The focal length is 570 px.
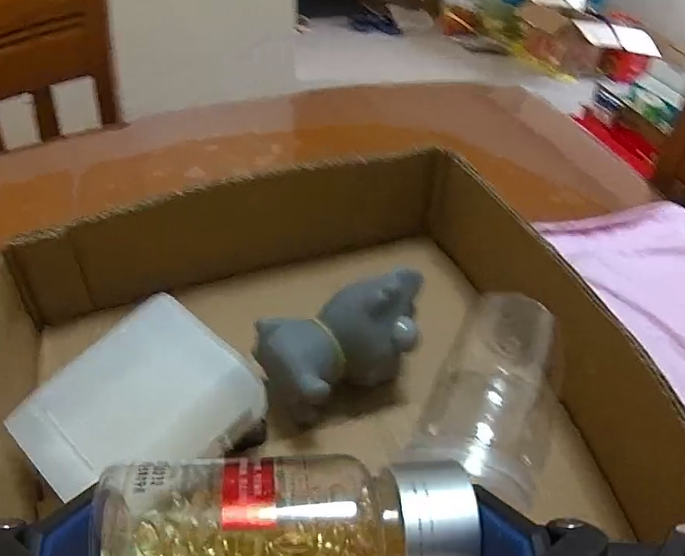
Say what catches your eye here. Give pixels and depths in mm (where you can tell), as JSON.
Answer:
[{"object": "clear jar", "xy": [494, 386]}, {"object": "box", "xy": [645, 378], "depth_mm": 198}, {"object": "white container", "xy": [137, 394], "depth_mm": 187}, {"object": "grey toy", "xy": [342, 340], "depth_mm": 232}, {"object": "capsule bottle", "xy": [250, 545], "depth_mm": 109}]

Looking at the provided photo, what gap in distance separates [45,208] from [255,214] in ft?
0.652

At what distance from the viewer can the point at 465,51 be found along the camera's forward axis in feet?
9.957

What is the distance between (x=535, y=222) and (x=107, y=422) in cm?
32.9

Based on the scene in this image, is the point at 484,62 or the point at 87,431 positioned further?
the point at 484,62

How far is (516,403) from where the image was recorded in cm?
19.1

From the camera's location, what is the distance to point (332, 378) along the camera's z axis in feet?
0.743

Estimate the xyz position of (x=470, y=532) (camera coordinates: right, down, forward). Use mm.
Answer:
(29, 55, 113)

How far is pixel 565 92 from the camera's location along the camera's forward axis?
8.893 ft

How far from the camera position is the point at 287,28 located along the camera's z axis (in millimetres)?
1941

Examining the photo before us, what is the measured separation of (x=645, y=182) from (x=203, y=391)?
0.455 meters

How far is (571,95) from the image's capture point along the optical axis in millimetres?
2691

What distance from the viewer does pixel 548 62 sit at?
2.878 metres

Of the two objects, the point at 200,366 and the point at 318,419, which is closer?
the point at 200,366

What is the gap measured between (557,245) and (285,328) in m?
0.231

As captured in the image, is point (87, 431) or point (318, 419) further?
point (318, 419)

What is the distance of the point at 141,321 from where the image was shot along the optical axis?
8.11 inches

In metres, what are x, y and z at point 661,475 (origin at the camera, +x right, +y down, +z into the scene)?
(0.130, 0.074, 0.192)
